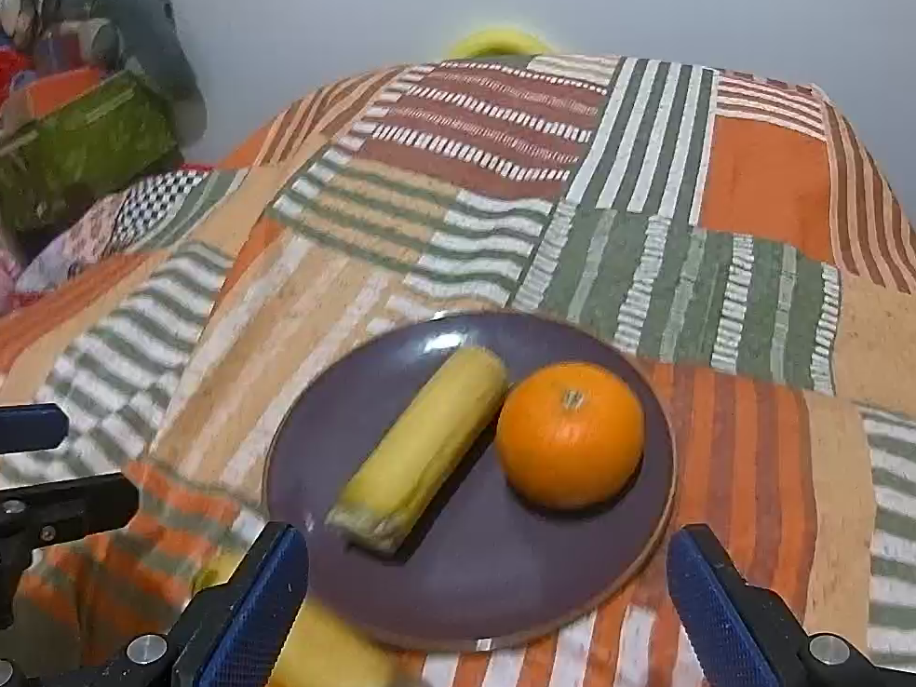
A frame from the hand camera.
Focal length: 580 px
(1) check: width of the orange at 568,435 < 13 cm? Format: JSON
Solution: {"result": true}
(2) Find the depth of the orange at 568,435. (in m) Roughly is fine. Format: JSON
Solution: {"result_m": 0.23}
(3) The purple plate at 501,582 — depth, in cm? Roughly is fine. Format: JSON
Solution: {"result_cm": 22}
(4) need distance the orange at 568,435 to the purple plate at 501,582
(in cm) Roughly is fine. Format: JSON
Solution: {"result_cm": 7}
